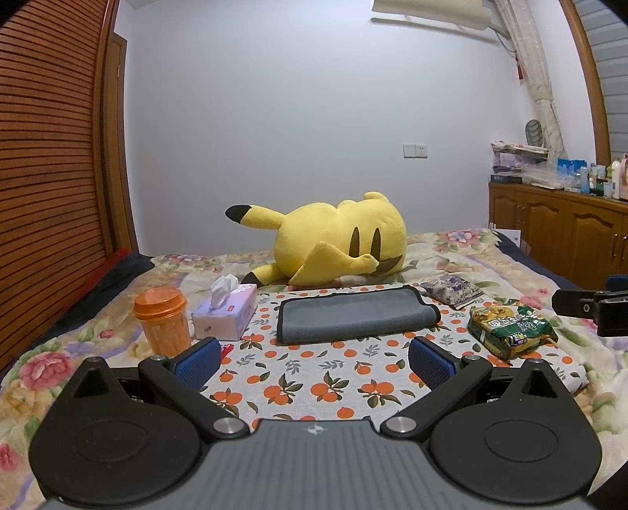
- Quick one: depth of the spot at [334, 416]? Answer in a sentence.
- From the lens, the spot at [334, 416] is about 32.5 cm away.
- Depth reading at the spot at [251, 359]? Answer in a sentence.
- By my estimate, the spot at [251, 359] is 45.4 cm from the camera.
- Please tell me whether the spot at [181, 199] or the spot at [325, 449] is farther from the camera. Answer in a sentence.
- Given the spot at [181, 199] and the spot at [325, 449], the farther one from the lens is the spot at [181, 199].
